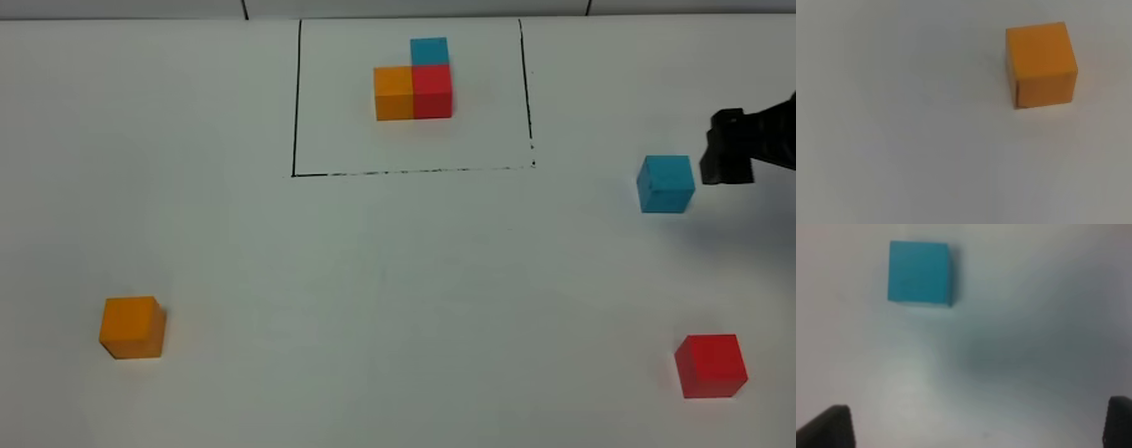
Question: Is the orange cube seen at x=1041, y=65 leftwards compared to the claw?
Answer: no

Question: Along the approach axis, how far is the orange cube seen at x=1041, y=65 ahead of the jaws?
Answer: 21.9 centimeters

